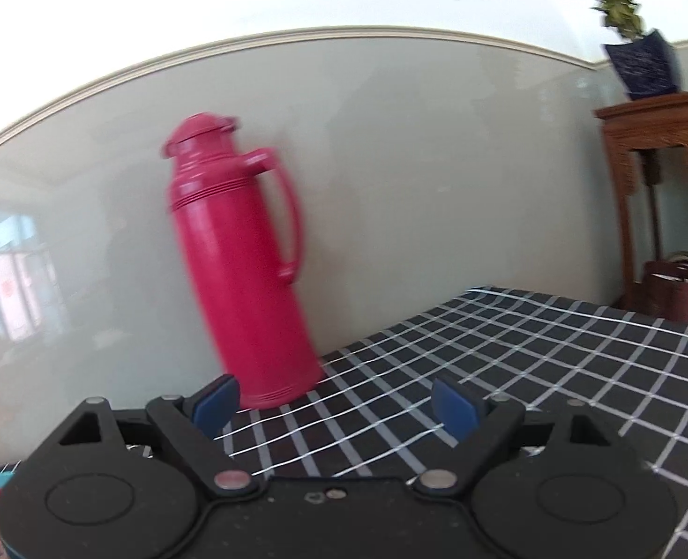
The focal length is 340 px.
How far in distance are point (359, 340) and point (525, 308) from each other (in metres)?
0.277

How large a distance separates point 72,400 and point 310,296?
17.61 inches

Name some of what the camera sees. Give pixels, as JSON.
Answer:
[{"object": "wooden stand", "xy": [652, 117]}]

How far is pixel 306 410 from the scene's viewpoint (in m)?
0.390

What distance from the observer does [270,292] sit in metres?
0.415

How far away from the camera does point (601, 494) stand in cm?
4.1

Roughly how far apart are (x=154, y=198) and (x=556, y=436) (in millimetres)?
541

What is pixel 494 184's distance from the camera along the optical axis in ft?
2.185

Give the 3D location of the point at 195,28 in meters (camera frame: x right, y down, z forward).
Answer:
(-0.258, -0.450, 0.458)

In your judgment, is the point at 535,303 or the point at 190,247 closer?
the point at 190,247

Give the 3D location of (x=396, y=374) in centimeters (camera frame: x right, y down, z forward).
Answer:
(6.5, 11.7, 41.6)

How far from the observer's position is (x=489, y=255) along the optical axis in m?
0.668

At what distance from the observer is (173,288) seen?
478 mm

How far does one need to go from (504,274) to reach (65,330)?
0.829 meters

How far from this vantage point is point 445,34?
61.5cm

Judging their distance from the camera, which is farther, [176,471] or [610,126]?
[610,126]

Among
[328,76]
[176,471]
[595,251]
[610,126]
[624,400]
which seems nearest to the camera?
[176,471]

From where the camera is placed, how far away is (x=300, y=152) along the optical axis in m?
0.530
